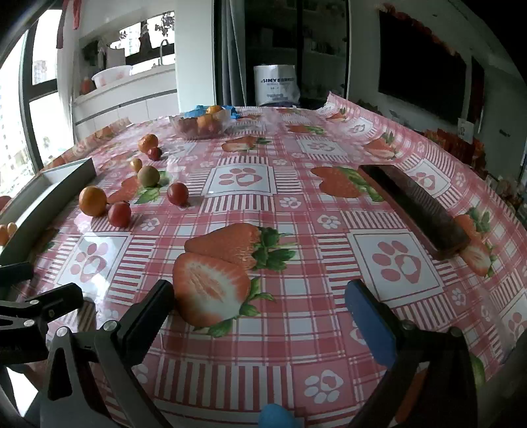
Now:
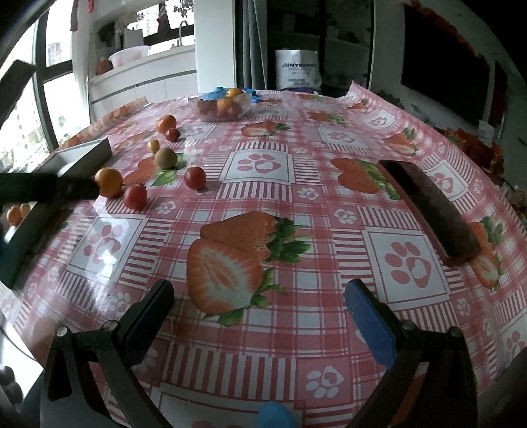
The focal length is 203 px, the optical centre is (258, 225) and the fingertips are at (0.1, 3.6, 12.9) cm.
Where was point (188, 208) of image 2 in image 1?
[172, 224]
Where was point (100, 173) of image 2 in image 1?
[84, 191]
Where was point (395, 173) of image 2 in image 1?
[376, 177]
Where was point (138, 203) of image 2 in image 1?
[123, 220]
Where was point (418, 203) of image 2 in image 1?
[402, 203]
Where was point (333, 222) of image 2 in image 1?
[317, 228]
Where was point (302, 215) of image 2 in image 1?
[286, 223]
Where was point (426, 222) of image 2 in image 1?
[411, 220]
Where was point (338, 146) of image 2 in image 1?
[318, 155]
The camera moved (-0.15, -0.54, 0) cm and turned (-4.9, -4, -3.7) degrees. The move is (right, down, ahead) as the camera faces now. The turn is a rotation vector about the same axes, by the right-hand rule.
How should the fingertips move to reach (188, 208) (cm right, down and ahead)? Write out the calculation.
Same point in image 1: (172, 224)
Lens distortion: small
Without the rotation = (172, 224) rotated by (4.9, 4, 3.7) degrees = (189, 202)
Shift in y = 202 − 208 = -6 px, too small to triangulate
Estimated depth ≈ 17.1 cm
Right of the camera ≈ -6.1 cm
Down from the camera ≈ -1.5 cm
From the fingertips = (right, down, depth) − fingertips = (-6.1, -1.5, 17.1) − (0.1, 3.6, 12.9) = (-6.2, -5.1, 4.2) cm
Between the fingers? no
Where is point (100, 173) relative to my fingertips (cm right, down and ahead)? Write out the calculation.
Same point in image 1: (84, 191)
Lens distortion: too large to triangulate
Estimated depth ≈ 16.9 cm
Right of the camera ≈ -17.5 cm
Down from the camera ≈ -5.8 cm
From the fingertips = (right, down, depth) − fingertips = (-17.5, -5.8, 16.9) − (0.1, 3.6, 12.9) = (-17.6, -9.4, 4.0) cm
Between the fingers? no
